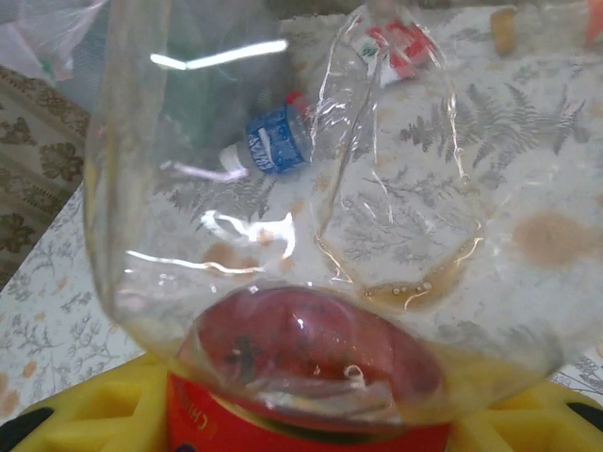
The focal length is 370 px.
Checking: how far is the spot at column 4, row 108 from my camera right now? Report lengths in inches. Digits only. 21.3
Depth of the spot at column 40, row 231 from the viewer? Report lengths in inches. Digits only. 24.2
does the spot at column 344, row 84 sit closer to the lens than the spot at column 421, row 277 does No.
